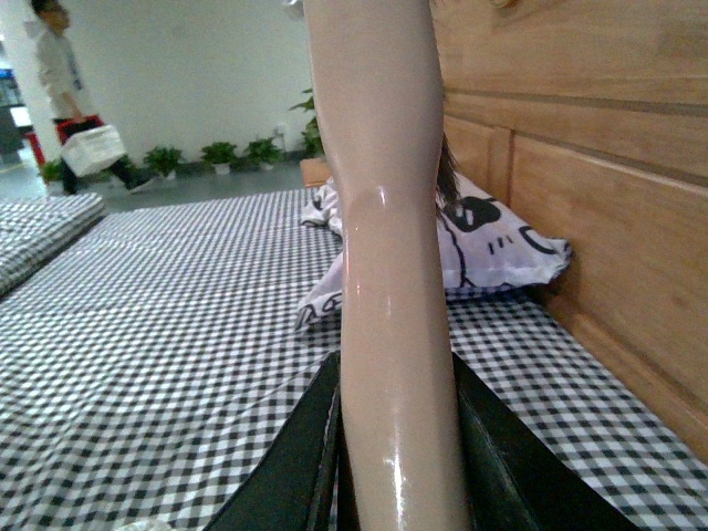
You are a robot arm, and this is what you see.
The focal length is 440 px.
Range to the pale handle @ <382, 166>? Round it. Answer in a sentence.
The camera sees the pale handle @ <382, 166> at a depth of 11 cm.
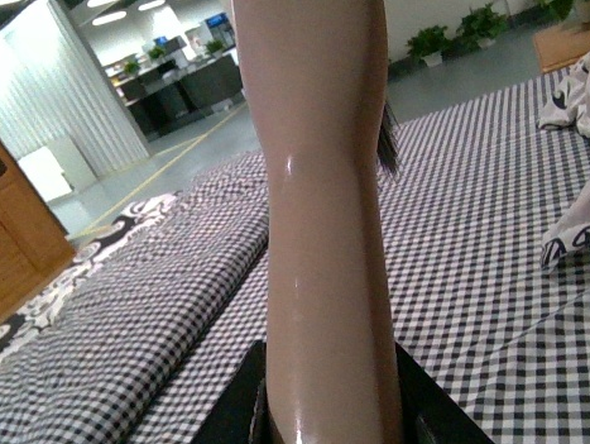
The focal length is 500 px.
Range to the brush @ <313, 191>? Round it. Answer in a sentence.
The camera sees the brush @ <313, 191> at a depth of 10 cm.
